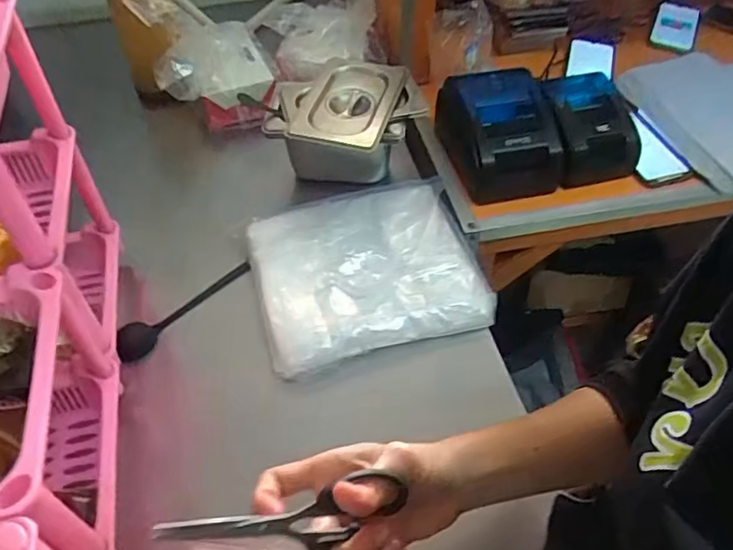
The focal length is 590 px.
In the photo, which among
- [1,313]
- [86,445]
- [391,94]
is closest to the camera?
[1,313]

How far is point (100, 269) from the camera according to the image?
0.731m

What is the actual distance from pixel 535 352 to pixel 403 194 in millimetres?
643

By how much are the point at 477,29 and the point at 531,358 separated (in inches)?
27.28

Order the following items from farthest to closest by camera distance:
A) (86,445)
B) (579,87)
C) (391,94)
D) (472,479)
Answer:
(579,87) > (391,94) > (86,445) > (472,479)

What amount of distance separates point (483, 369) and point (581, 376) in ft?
2.483

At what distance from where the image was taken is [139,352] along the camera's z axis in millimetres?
661

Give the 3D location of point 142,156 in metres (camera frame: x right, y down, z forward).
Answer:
(-0.378, -0.200, 1.002)

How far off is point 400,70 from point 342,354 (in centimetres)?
39.5

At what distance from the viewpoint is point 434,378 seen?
26.20 inches

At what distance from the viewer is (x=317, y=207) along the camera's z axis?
0.763 m

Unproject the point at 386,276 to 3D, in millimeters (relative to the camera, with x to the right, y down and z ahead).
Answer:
(23, 1, 700)

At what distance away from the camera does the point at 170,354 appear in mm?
674

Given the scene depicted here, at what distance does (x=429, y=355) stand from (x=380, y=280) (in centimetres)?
10.5

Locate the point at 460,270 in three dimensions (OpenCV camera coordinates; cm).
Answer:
(11.0, -0.5, 69.5)

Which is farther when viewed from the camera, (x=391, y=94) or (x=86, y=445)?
(x=391, y=94)

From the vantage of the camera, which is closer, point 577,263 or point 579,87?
point 579,87

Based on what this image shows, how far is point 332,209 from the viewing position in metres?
0.763

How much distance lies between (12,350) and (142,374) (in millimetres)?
202

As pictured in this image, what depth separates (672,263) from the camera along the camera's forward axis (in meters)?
1.270

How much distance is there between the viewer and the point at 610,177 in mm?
852

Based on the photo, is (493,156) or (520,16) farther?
(520,16)

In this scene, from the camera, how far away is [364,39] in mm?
1029
